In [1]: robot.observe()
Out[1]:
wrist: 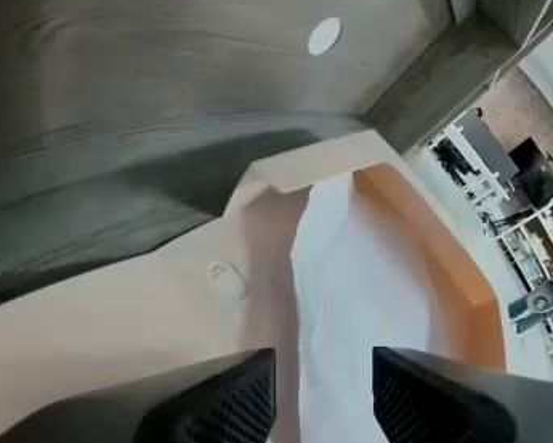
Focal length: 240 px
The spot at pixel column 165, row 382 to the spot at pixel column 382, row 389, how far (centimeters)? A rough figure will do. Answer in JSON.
{"result_cm": 8}
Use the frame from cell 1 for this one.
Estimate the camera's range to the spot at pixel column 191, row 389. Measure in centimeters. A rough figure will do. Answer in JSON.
{"result_cm": 6}
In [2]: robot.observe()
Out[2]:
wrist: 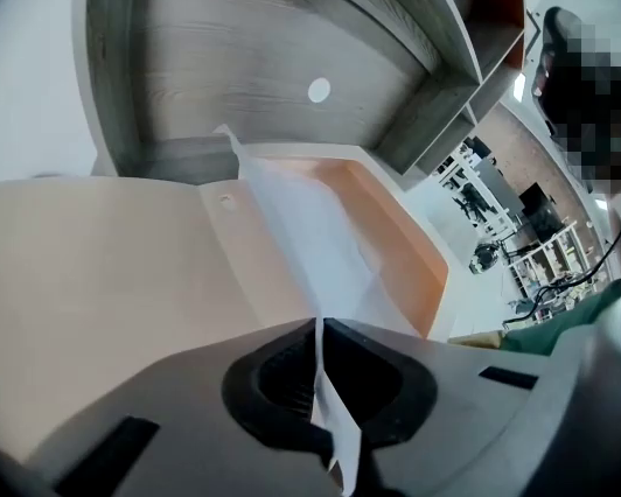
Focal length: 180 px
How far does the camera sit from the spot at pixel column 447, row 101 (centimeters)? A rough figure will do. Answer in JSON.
{"result_cm": 30}
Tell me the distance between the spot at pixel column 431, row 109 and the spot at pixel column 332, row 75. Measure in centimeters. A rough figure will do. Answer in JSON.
{"result_cm": 32}
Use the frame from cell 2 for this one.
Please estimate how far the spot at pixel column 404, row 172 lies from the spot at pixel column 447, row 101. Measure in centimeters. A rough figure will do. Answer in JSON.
{"result_cm": 25}
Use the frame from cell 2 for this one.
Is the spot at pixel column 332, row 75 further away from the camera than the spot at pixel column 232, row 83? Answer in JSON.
{"result": true}
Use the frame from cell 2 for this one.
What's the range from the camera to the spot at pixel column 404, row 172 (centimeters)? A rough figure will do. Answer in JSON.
{"result_cm": 49}
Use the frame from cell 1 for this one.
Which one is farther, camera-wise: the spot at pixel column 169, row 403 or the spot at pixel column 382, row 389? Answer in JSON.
{"result": "spot at pixel column 382, row 389"}
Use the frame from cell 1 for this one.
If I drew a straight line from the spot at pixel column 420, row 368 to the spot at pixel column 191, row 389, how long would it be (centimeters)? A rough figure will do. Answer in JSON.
{"result_cm": 7}
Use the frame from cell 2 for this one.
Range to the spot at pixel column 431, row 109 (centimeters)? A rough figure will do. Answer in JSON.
{"result_cm": 35}
